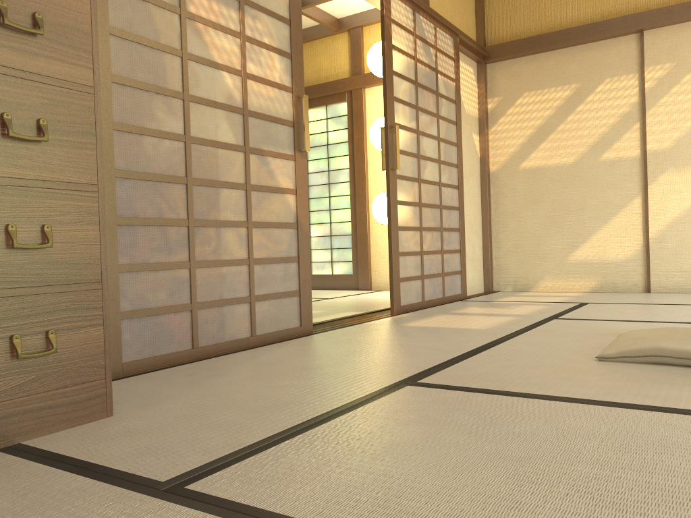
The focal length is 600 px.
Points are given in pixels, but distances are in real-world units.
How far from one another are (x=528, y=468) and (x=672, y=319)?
2.58 m

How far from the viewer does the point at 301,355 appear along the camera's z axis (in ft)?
8.41

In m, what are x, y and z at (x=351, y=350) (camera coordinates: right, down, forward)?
(0.03, 0.41, 2.66)

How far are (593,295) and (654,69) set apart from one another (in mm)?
1986

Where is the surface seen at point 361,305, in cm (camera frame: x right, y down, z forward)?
(13, 37, 482)

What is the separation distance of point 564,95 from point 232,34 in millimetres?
3694

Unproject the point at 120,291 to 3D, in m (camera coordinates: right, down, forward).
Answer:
(-0.86, 0.12, 2.28)

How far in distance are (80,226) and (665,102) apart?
16.2 feet

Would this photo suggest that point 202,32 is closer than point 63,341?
No

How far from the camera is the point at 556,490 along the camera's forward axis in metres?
1.08

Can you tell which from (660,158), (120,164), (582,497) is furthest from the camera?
(660,158)

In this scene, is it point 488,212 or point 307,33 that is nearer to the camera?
point 488,212

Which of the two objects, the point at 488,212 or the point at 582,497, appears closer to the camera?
the point at 582,497

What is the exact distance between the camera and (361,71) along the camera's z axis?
6.55 m

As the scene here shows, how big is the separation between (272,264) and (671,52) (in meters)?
4.04

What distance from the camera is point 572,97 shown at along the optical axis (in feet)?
17.8

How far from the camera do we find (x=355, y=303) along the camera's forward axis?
502 cm

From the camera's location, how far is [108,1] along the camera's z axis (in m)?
2.26

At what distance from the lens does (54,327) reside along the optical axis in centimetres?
155

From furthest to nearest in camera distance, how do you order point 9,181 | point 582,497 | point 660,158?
point 660,158 > point 9,181 > point 582,497

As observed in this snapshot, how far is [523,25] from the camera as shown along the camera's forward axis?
18.4ft

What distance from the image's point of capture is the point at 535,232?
5651mm

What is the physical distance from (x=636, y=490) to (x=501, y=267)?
16.0ft
